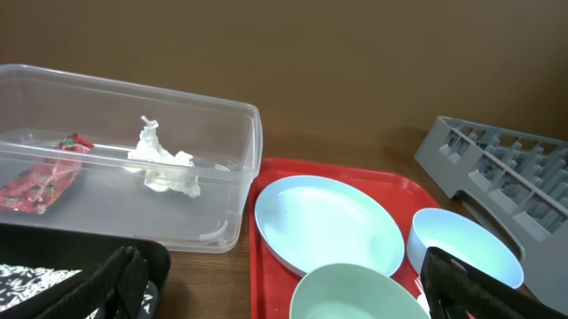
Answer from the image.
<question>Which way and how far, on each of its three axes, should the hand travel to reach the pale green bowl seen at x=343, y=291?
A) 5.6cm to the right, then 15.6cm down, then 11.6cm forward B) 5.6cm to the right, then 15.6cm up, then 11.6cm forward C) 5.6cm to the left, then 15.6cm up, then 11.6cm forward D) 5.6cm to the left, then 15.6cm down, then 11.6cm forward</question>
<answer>A</answer>
